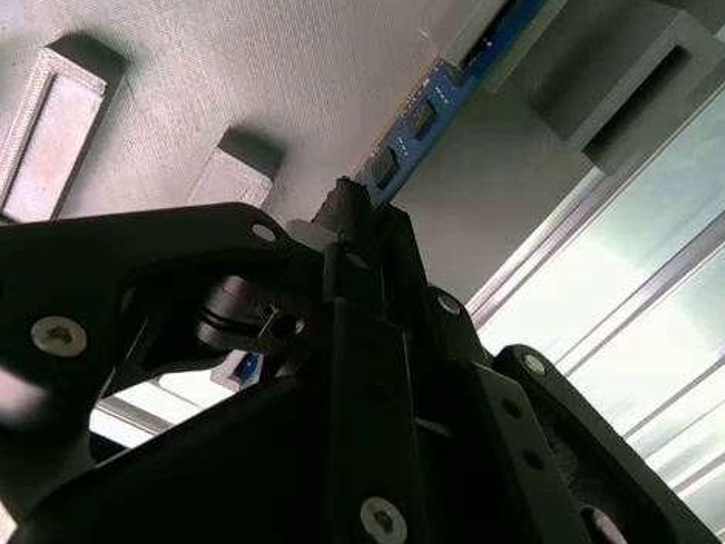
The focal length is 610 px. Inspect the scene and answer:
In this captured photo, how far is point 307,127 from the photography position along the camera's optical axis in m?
0.163

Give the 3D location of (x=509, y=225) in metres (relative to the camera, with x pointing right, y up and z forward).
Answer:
(0.043, 0.014, 0.182)

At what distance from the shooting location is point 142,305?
0.301 feet

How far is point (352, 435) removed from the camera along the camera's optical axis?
0.243 feet

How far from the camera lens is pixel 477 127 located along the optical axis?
0.543 ft

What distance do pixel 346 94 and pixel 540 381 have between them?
0.088 metres

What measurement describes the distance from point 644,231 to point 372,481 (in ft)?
0.496

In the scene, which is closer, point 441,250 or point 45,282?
point 45,282

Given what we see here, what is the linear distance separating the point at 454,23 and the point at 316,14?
34 millimetres

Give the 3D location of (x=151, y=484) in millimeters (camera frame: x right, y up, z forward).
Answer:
(-22, -23, 63)

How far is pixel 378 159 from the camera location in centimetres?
15.3

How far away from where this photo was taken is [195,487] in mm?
65

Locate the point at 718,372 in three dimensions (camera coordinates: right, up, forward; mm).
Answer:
(123, -35, 220)

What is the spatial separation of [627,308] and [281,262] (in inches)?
5.47

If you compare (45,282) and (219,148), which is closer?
(45,282)

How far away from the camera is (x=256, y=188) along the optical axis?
0.160 metres

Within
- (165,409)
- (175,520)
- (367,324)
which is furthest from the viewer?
(165,409)

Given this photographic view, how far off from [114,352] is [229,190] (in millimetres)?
95

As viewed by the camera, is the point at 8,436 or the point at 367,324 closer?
the point at 8,436

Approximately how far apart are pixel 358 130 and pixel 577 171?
62 millimetres

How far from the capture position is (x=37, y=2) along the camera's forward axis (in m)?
0.144

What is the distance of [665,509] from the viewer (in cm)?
9.4

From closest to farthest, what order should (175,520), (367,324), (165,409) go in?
1. (175,520)
2. (367,324)
3. (165,409)
